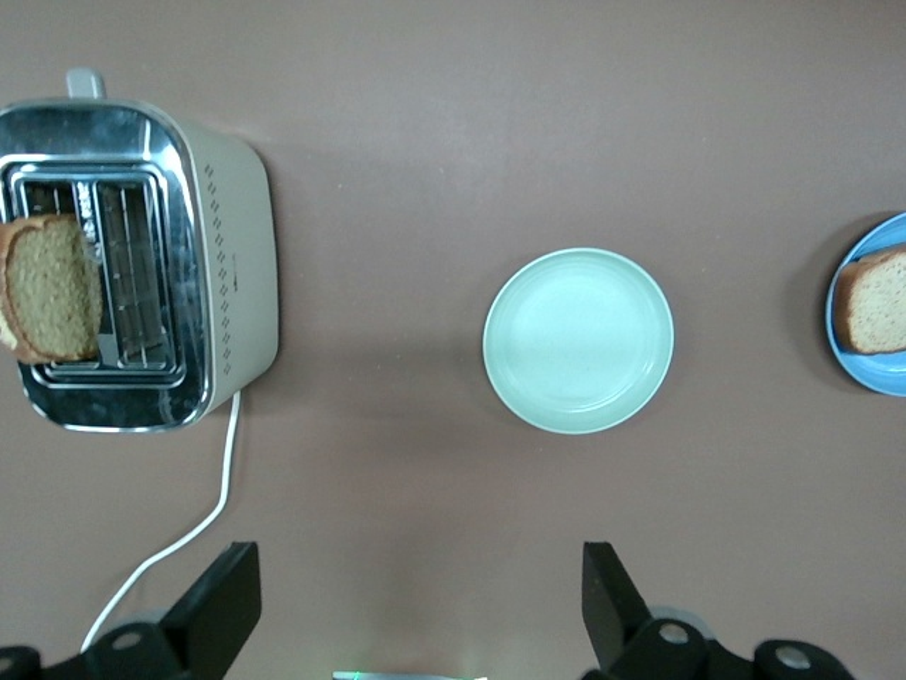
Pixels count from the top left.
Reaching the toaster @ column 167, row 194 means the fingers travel 199 millimeters to the left, 151 millimeters up and 242 millimeters forward.
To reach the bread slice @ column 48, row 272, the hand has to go left.
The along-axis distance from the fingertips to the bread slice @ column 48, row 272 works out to 233 millimeters.
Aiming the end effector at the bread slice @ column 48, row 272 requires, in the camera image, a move up.
